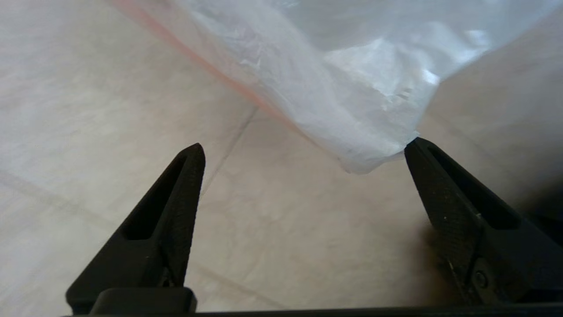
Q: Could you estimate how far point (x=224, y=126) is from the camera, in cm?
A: Close to 30.7 centimetres.
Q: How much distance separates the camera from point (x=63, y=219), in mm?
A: Close to 297 millimetres.
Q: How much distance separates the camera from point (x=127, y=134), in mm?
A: Close to 291 millimetres.
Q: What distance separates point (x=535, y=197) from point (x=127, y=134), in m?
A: Estimated: 0.524 metres.
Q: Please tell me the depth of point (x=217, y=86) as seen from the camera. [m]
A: I'd say 0.297 metres.
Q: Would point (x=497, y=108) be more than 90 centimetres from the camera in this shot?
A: no
